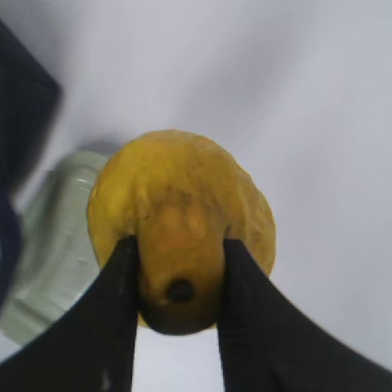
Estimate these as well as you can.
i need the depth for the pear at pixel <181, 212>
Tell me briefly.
The distance from the camera to the pear at pixel <181, 212> is 113 mm.
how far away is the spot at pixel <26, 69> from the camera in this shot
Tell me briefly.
Relative to the camera, the spot at pixel <26, 69> sits at a depth of 334 mm.
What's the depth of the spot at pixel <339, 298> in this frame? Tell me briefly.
The estimated depth of the spot at pixel <339, 298> from the camera is 360 mm.
